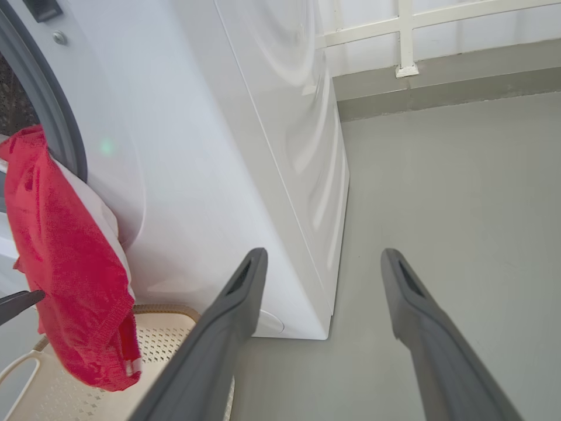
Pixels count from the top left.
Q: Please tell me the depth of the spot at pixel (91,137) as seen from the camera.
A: Approximately 283 millimeters
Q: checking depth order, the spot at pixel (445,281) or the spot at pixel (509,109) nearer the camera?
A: The spot at pixel (445,281)
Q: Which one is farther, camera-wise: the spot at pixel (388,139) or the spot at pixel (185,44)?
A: The spot at pixel (388,139)
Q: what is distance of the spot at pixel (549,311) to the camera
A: Approximately 358 millimeters
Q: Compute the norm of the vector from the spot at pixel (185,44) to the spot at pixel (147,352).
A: Approximately 484 millimeters
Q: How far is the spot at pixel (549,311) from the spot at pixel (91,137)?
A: Approximately 603 millimeters
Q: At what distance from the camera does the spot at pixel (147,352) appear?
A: Approximately 491 millimeters
